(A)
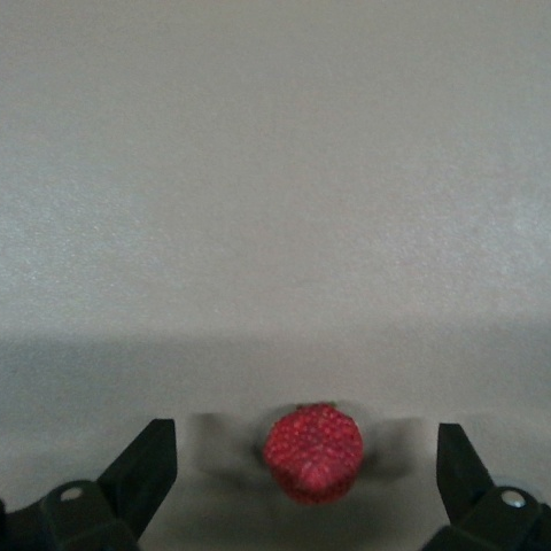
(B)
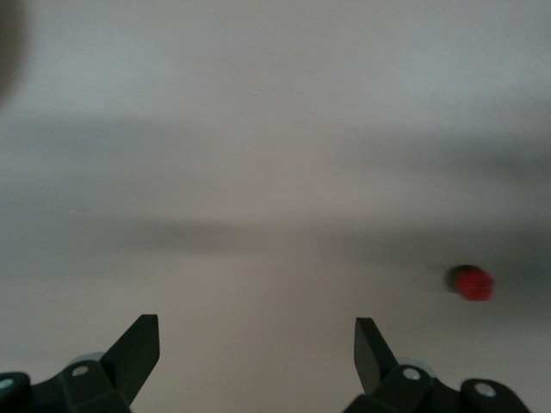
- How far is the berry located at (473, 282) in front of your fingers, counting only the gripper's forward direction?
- ~5.5 inches.
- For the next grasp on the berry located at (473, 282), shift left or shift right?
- Right.
